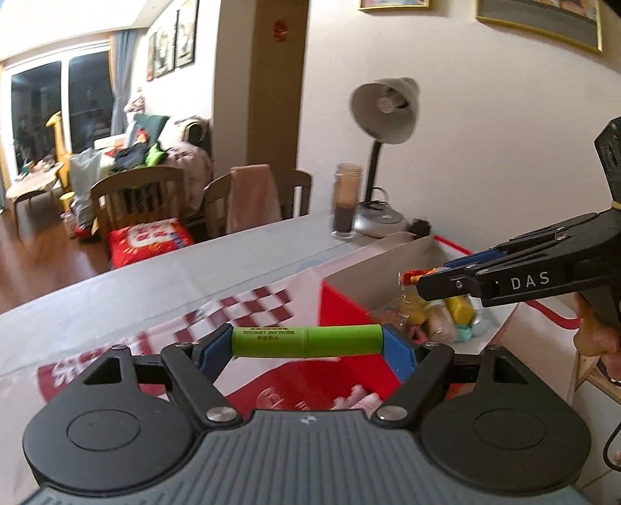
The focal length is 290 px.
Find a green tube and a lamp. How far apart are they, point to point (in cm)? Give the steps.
Green tube: pixel (322, 340), depth ~ 13.9 cm
Lamp: pixel (384, 106), depth ~ 51.6 cm
Gap across the image ~ 37.8 cm
Depth gap = 51.6 - 13.9 = 37.7 cm
Total distance = sqrt(gap across the image**2 + depth gap**2) = sqrt(37.8**2 + 37.7**2) = 53.4 cm
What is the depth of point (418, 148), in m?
0.83
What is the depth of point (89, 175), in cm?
175.0
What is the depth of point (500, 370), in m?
0.08
